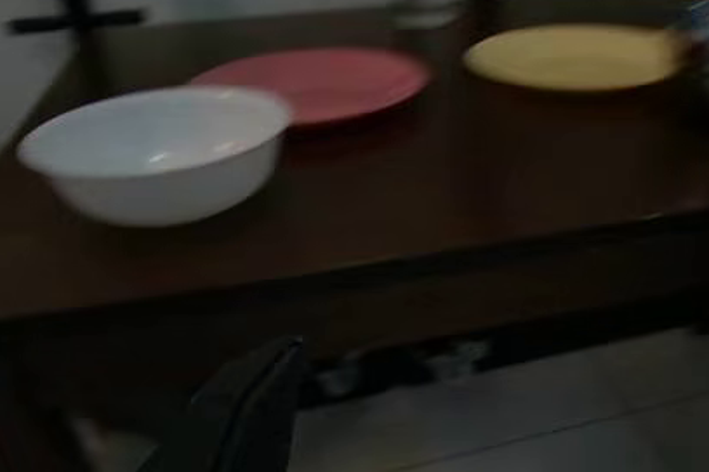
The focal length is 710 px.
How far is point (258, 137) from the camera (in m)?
0.470
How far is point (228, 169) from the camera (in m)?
0.393
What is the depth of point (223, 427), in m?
0.082
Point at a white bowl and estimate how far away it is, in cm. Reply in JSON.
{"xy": [150, 148], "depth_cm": 47.8}
